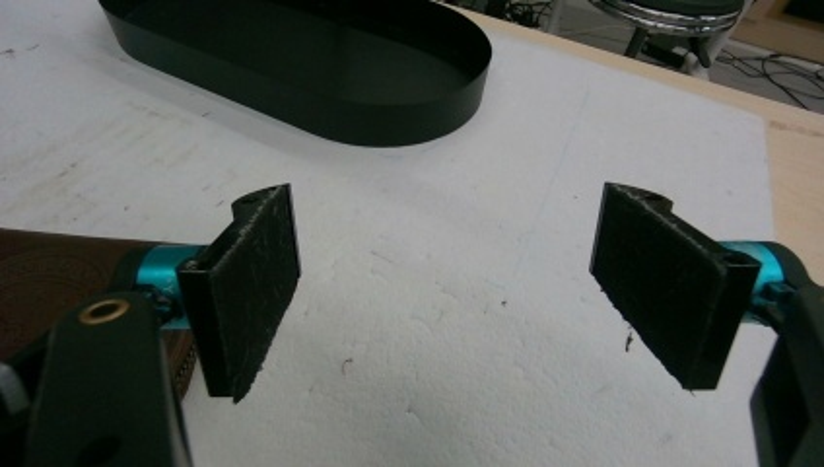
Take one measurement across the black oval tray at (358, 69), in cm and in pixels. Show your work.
True size ≈ 21.6 cm
Edge pixels: (168, 72), (484, 72)
Size in pixels = 484 - 168 = 316 px
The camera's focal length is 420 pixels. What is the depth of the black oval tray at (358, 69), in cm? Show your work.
Distance = focal length · true size / size in pixels = 420 · 21.6 / 316 = 28.7 cm
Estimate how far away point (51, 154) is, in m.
0.229
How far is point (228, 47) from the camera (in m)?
0.316
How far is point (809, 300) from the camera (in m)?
0.070
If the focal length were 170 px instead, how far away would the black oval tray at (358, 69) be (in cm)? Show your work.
Distance = focal length · true size / size in pixels = 170 · 21.6 / 316 = 11.6 cm
